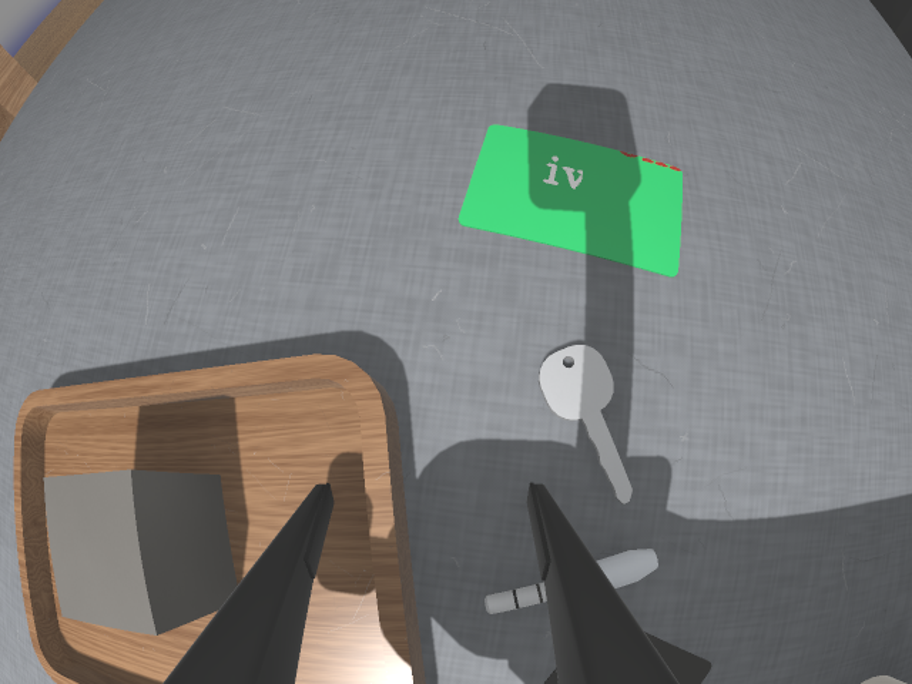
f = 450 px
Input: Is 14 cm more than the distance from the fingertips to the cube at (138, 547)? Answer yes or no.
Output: yes
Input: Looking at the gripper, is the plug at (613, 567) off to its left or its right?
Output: right
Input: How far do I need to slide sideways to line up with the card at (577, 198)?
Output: 5.6 cm right
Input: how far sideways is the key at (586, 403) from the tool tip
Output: 5.0 cm right
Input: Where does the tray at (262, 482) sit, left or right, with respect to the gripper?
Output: left
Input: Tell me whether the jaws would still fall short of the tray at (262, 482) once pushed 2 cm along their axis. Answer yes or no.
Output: no
